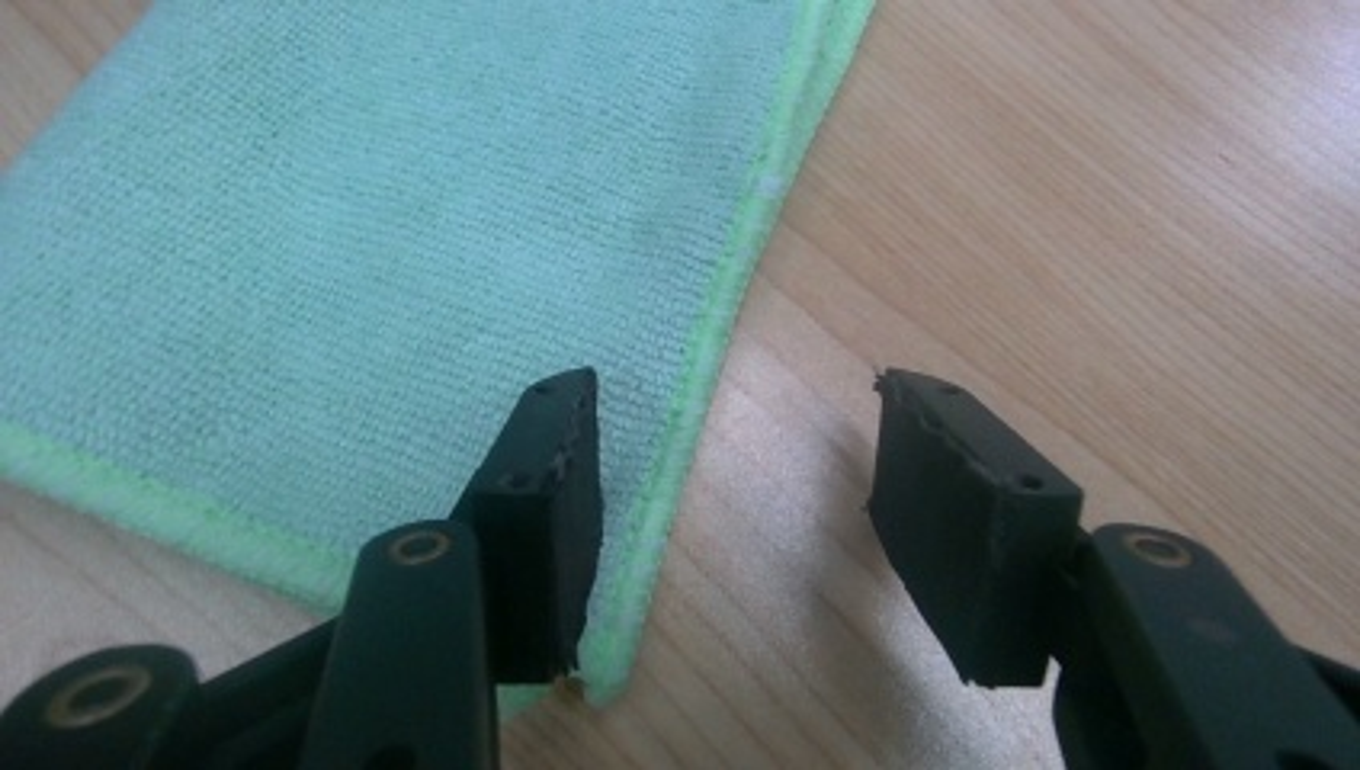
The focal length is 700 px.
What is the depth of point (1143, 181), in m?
0.13
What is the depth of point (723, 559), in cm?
10.9
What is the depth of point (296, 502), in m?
0.10
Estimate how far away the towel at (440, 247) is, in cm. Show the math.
Real size ≈ 12.1 cm
Edge pixels: (63, 110), (723, 351)
Size in the image = √((723 − 63)² + (351 − 110)²) = 703 px
Distance = focal length × real size ÷ size in the image = 700 × 12.1 ÷ 703 = 12.0 cm
